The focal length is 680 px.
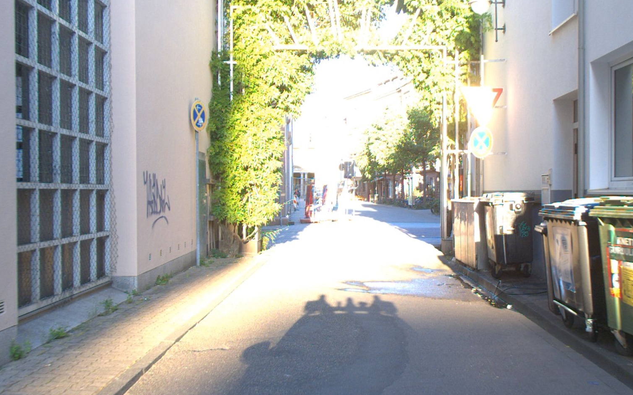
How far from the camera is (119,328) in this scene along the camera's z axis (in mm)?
7391

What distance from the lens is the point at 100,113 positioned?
9.48 metres

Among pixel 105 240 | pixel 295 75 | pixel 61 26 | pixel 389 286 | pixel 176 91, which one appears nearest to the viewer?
pixel 61 26

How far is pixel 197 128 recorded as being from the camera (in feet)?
43.3

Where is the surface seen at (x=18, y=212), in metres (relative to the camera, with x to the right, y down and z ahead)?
(-2.58, 0.13, 6.03)

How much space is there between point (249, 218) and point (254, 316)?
288 inches

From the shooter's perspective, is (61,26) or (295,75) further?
(295,75)

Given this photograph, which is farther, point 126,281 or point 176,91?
point 176,91

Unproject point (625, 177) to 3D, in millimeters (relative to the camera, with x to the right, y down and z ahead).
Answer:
(3884, -242, 8300)

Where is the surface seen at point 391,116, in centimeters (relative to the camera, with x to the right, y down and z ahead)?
(871, -901, 7793)

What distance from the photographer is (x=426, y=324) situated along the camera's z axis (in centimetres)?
790

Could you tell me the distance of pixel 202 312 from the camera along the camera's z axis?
8.35 metres

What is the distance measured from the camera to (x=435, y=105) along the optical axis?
1568 cm

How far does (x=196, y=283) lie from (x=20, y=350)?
5109mm

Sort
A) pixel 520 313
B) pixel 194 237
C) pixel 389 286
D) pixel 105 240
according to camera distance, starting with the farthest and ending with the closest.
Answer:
pixel 194 237 > pixel 389 286 > pixel 105 240 > pixel 520 313

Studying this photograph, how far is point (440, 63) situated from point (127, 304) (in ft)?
31.1

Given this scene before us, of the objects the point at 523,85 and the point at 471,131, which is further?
the point at 471,131

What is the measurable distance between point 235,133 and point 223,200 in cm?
147

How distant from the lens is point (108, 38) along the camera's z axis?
372 inches

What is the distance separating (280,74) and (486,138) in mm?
4895

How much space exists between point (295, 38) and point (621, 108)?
8.68 meters

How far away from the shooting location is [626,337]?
580 cm

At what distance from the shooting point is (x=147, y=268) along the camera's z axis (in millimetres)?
10015
